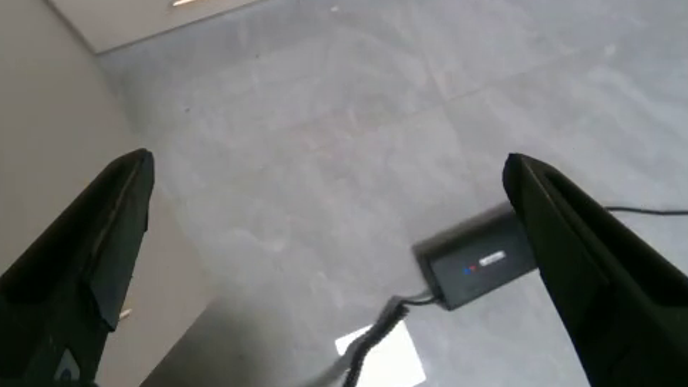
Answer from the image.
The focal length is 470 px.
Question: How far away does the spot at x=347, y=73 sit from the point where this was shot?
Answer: 797 mm

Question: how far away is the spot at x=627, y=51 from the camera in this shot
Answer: 901 mm

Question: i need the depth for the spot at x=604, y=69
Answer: 890 mm

